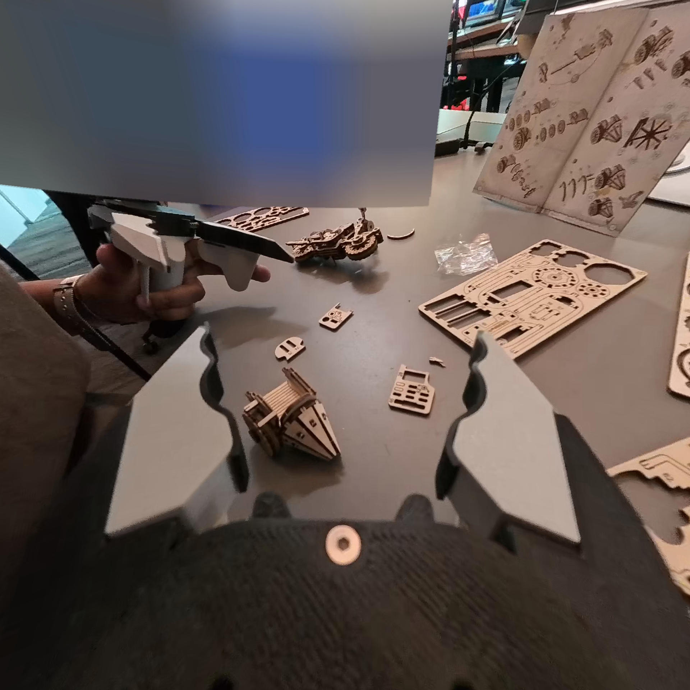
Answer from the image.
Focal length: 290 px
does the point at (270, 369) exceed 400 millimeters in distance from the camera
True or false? false
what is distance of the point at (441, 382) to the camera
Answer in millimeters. I'd estimate 209 millimeters.
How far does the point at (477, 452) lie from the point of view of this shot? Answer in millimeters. The depth is 70 millimeters.
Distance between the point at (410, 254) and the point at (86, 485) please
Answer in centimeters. The distance is about 32.8 centimeters.
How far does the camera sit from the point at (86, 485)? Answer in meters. Looks like 0.062 meters.
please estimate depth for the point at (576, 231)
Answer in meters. About 0.301 meters from the camera.
